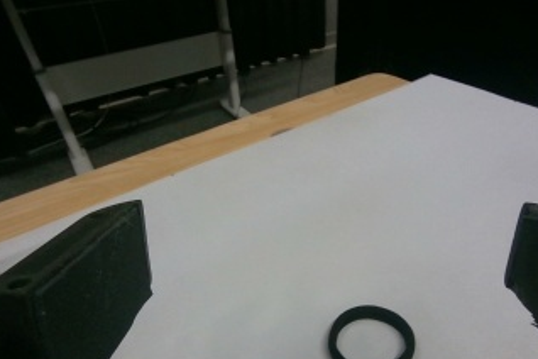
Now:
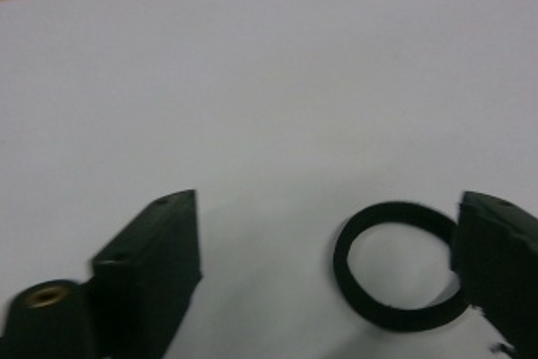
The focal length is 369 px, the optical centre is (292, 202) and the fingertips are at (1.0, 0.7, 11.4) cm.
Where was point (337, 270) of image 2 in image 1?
[331, 350]
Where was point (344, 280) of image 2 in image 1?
[335, 355]
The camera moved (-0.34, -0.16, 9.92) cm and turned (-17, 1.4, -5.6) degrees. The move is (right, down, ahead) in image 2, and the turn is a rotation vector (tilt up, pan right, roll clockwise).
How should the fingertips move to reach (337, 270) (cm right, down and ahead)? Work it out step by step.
Same point in image 1: (331, 350)
Lens distortion: small
With the camera's turn undone = (331, 350) rotated by (17, -1.4, 5.6) degrees = (311, 236)
Parallax in y = 236 − 270 = -34 px
Pixels from centre = 236 − 202 = 34 px
Depth = (focal length × move down − pixels from centre × move ahead) ÷ parallax = (369 × (-0.16) − 34 × 9.92) ÷ (-34) = (-59.04 − 337.28) ÷ (-34) = -396.32 ÷ (-34) = 11.7 cm
Right of the camera = (x − centre x) × depth ÷ focal length = (337 − 292) × 11.7 ÷ 369 = 1.4 cm
Down from the camera = (y − centre y) × depth ÷ focal length = (270 − 202) × 11.7 ÷ 369 = 2.2 cm
From the fingertips = (right, down, depth) − fingertips = (1.4, 2.2, 11.7) − (1.0, 0.7, 11.4) = (0.4, 1.5, 0.3) cm
Is that point where the fingertips would close? maybe
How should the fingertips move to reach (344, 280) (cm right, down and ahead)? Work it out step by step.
Same point in image 1: (335, 355)
Lens distortion: small, but there's too little parallax to triangulate reliably
Estimated depth ≈ 11.9 cm
Right of the camera = (x − centre x) × depth ÷ focal length = (344 − 292) × 11.9 ÷ 369 = 1.7 cm
Down from the camera = (y − centre y) × depth ÷ focal length = (280 − 202) × 11.9 ÷ 369 = 2.5 cm
From the fingertips = (right, down, depth) − fingertips = (1.7, 2.5, 11.9) − (1.0, 0.7, 11.4) = (0.7, 1.8, 0.5) cm
Is that point where the fingertips would close? no
